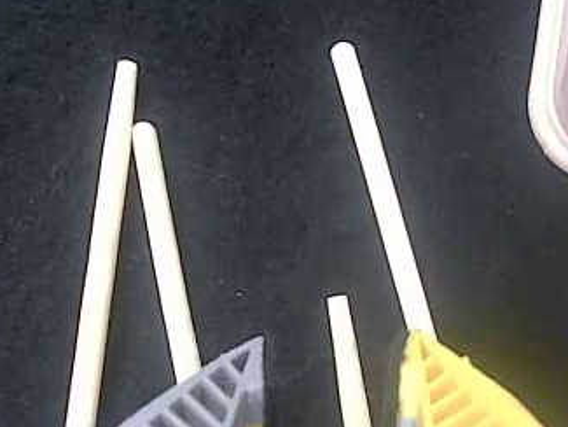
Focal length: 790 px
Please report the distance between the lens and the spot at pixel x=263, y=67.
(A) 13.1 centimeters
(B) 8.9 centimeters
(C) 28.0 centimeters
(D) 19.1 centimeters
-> D
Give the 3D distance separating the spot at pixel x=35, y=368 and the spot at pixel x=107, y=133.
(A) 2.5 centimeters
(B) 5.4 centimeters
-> B
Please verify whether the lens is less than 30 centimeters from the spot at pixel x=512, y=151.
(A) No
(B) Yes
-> B
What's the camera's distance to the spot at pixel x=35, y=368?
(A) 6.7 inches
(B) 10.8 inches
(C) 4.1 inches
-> A
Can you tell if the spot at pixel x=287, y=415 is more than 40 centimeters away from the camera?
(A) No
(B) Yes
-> A
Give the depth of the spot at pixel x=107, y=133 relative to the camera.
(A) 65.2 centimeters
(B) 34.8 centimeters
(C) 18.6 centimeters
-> C
